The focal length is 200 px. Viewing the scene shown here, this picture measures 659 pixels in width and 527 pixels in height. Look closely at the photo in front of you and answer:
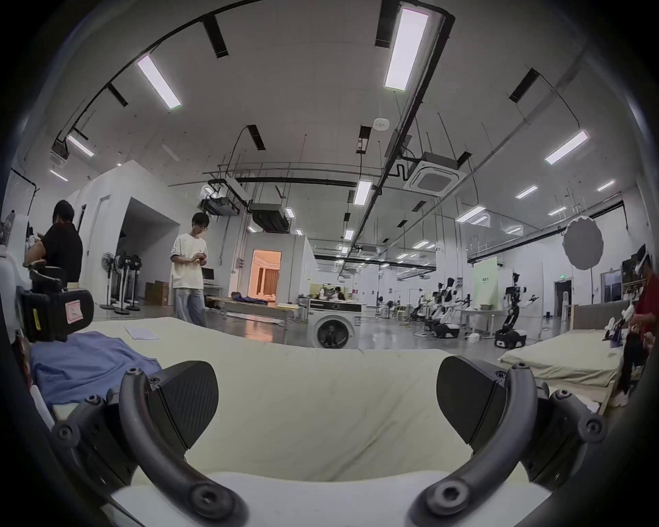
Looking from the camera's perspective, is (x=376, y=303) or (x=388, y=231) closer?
(x=376, y=303)

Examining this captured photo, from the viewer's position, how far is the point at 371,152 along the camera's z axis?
5.404 metres

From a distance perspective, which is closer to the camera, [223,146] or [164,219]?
[164,219]

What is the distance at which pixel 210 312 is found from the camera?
530.7 centimetres

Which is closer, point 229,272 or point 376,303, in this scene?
point 229,272

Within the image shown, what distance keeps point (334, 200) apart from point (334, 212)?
1052mm

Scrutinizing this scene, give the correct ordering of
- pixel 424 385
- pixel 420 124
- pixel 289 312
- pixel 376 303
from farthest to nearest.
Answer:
pixel 376 303, pixel 420 124, pixel 289 312, pixel 424 385

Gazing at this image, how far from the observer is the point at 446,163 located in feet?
9.879

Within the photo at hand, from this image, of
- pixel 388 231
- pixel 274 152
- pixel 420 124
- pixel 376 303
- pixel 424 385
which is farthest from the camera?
pixel 388 231

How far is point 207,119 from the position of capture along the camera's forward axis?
397.8 cm

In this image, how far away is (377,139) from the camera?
4.846m

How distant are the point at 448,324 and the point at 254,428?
517.6 cm

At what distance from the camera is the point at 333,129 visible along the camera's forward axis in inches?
183.04

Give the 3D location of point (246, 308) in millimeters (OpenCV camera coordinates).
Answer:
(-881, 472, 1911)

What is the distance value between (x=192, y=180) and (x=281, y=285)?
648.9 centimetres

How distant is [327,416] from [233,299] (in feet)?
6.281

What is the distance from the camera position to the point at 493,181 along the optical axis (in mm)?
5185

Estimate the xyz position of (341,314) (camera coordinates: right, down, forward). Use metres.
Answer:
(0.129, 0.550, 2.093)

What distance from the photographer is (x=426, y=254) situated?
890.6cm

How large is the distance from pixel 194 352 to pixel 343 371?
2.188 ft

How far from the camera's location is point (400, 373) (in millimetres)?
725

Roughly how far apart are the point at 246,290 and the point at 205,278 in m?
1.881

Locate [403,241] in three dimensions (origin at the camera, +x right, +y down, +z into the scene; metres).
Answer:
(3.748, -1.131, 9.422)
